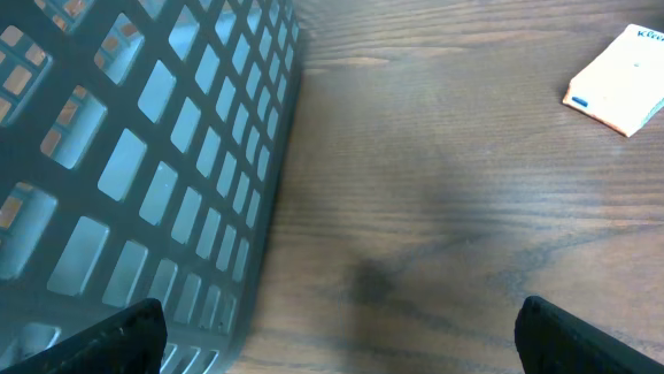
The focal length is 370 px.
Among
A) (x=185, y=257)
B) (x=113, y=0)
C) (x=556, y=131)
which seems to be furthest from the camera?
(x=556, y=131)

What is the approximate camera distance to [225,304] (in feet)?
0.69

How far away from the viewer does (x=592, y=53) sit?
11.72 inches

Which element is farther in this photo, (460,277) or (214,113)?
(460,277)

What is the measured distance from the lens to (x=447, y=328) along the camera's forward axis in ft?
0.75

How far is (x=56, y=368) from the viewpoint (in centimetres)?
6.3

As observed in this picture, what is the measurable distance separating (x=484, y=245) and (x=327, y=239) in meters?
0.11

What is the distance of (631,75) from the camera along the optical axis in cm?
25.0

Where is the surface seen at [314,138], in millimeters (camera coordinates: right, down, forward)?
(-15, -42, 327)

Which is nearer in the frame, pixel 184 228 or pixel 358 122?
pixel 184 228

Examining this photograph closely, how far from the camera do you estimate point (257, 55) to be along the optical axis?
0.24 metres

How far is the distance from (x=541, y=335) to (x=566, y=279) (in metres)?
0.17

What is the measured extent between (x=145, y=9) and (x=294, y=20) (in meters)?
0.20

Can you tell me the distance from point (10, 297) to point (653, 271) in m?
0.30

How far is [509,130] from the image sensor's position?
0.28m

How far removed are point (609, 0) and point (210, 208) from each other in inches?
14.80

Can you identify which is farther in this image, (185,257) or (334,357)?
(334,357)

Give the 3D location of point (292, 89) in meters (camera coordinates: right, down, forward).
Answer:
(-0.035, -0.086, 0.328)

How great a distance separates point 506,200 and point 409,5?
0.781 feet

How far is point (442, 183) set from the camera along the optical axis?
0.908ft

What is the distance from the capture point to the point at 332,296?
257mm

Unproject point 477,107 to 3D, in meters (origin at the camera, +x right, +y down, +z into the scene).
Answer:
(0.119, -0.065, 0.301)

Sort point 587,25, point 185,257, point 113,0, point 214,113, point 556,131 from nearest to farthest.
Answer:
point 113,0
point 185,257
point 214,113
point 556,131
point 587,25
